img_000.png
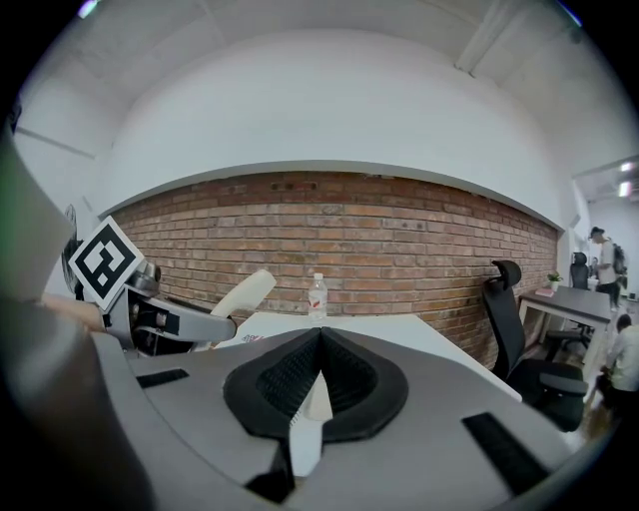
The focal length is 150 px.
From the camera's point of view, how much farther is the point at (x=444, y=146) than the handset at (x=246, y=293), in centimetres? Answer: 34.6 cm
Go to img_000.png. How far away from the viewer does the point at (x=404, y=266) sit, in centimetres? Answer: 68.3 cm
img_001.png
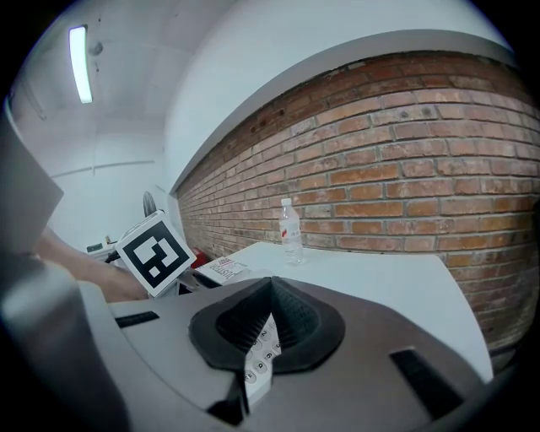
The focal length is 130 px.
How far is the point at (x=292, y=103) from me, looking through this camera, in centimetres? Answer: 45.1 cm
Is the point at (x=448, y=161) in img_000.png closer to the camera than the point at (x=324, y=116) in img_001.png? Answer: no
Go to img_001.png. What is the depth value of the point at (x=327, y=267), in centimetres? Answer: 37.2 cm
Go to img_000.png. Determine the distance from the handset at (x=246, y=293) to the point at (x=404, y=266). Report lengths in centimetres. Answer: 71.6 cm
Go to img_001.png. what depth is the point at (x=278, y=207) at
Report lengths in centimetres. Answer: 61.3 cm
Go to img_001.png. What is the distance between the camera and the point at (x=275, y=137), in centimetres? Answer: 54.8 cm
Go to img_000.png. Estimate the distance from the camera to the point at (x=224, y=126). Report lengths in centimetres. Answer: 54.6 cm
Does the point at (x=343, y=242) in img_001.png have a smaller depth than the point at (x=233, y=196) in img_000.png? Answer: yes
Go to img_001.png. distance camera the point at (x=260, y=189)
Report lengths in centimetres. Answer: 67.2 cm
